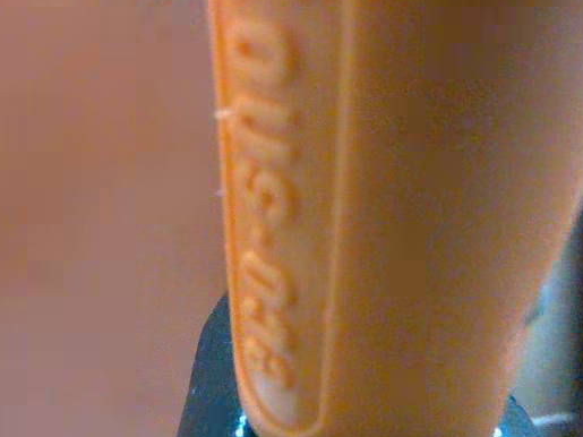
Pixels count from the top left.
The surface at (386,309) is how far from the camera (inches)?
That's 2.1 inches.
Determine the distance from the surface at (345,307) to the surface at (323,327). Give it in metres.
About 0.005 metres, straight-line.
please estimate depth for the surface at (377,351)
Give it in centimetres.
5.7 centimetres or so.
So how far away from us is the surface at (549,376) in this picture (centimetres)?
It's 88.7 centimetres away.
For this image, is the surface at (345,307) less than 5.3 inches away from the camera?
yep
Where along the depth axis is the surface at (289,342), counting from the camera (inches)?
2.4 inches.
